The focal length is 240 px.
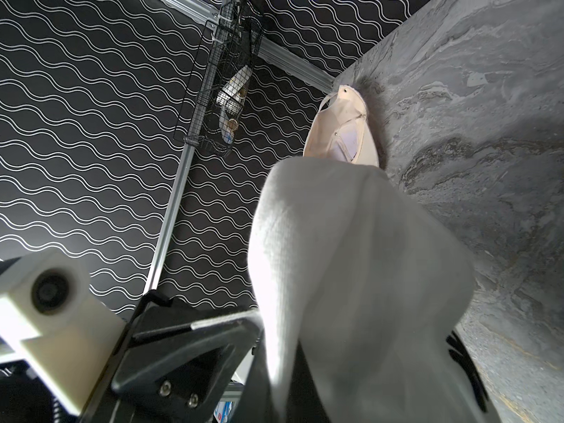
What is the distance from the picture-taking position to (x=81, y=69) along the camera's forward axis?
61.4cm

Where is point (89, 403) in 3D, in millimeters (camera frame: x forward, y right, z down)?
(141, -114, 106)

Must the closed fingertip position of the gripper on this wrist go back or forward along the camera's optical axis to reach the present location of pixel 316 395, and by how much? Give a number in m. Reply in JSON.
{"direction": "back", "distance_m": 0.033}

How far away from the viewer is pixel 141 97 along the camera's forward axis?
26.35 inches

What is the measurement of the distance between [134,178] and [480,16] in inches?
32.68

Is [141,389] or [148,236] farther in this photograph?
[148,236]

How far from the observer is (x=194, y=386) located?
15.9 cm

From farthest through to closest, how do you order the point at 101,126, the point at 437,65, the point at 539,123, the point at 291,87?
the point at 291,87
the point at 101,126
the point at 437,65
the point at 539,123

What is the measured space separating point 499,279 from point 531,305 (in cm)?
3.6

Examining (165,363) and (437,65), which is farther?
(437,65)

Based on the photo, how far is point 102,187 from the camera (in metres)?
0.641

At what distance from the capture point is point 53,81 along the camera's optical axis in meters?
0.592

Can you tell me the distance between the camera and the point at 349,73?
29.30 inches

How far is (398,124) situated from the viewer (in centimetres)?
50.1

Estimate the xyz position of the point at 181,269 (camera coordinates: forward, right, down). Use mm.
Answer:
(731, -310, 167)

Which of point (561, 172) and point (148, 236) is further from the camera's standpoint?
point (148, 236)

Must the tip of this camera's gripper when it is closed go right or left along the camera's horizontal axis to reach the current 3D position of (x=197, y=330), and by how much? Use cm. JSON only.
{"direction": "left", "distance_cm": 5.3}

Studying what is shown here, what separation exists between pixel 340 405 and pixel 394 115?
54.6 cm

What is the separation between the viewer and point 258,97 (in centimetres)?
81.5

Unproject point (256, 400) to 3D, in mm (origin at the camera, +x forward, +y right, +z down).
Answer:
(62, -7, 46)

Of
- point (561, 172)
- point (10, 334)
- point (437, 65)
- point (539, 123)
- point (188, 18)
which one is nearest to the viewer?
point (10, 334)

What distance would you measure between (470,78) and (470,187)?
17.6 centimetres

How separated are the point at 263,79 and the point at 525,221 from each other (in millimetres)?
785

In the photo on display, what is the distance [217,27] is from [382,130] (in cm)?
58.1

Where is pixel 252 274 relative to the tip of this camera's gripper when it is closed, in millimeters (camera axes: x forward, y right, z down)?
(5, -13, -24)

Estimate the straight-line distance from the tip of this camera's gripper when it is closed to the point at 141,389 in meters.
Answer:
0.102

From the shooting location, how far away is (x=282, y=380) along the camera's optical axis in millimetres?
68
